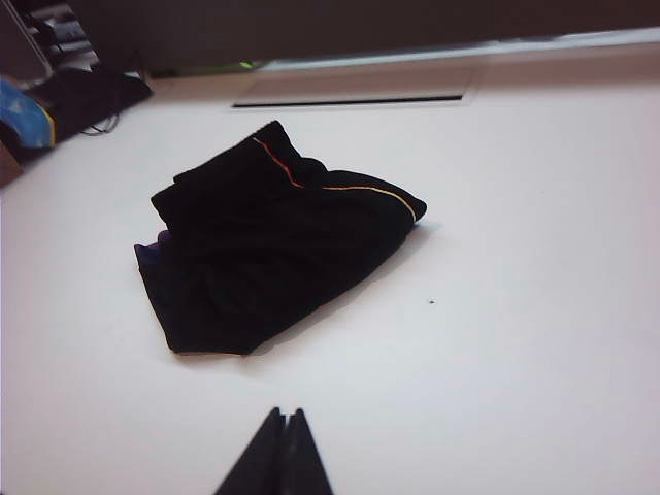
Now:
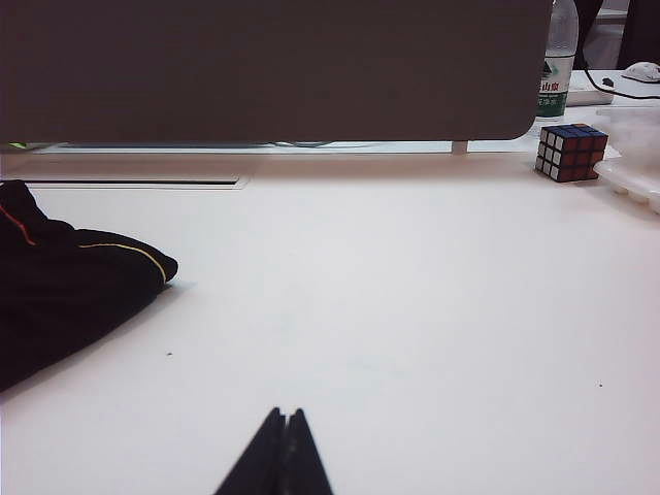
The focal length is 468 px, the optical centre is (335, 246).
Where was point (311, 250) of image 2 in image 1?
[568, 185]
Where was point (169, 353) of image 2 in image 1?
[431, 301]
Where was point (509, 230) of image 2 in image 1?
out of view
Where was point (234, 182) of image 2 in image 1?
[460, 96]
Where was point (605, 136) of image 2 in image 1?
out of view
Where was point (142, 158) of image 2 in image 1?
[359, 71]
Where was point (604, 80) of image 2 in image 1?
out of view
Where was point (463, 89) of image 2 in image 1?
out of view
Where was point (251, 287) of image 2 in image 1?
[502, 231]
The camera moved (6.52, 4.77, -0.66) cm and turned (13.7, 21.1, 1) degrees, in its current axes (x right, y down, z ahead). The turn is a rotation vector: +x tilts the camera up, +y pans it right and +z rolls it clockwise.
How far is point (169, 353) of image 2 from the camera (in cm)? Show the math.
Match in image 1: (431, 301)
Lens distortion: small
Corrected for the turn = (431, 301) rotated by (-13.7, -21.1, -1) degrees = (258, 420)
Disparity in x = 258 - 169 = 89 px
Pixels from centre = 258 - 335 = -77 px
Depth = (focal length * move right - pixels from centre * move ahead) / disparity = (468 * 6.52 - (-77) * (-0.66)) / 89 = (3051.36 - 50.82) / 89 = 3000.54 / 89 = 33.7 cm
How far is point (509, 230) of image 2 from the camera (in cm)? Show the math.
Match in image 1: out of view, so can't triangulate
Estimated depth: about 49.1 cm
